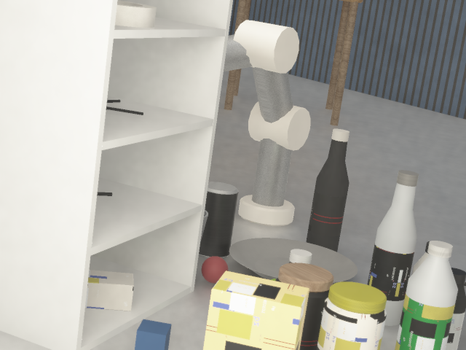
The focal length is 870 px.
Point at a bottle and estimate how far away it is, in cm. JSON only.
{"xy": [429, 302], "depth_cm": 110.8}
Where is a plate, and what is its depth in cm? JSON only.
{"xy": [278, 253], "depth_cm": 155.7}
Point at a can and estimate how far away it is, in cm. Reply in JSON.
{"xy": [218, 219], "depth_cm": 148.2}
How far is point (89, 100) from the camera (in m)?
1.00
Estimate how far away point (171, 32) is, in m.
1.11
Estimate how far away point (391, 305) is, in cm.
130.7
